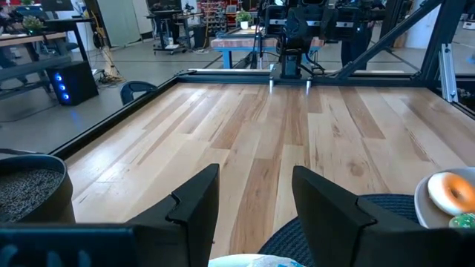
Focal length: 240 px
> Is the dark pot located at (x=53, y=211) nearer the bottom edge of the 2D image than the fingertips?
yes
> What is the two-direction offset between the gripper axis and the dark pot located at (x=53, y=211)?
left: 159 mm; down: 67 mm
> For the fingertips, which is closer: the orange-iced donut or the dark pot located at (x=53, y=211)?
dark pot
